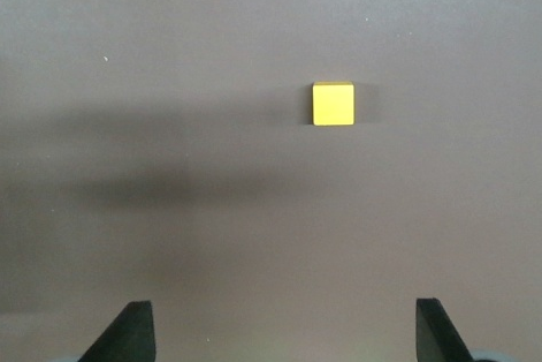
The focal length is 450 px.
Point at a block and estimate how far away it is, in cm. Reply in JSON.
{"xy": [333, 97], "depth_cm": 55.0}
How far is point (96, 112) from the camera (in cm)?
60.4
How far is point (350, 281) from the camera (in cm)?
65.6
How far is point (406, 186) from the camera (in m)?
0.619
